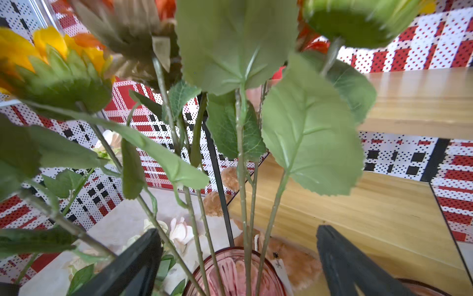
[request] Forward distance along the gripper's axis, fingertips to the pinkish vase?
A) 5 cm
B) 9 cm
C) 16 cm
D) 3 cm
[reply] A)
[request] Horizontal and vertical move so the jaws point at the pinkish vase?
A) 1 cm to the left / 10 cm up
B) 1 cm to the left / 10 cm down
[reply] B)
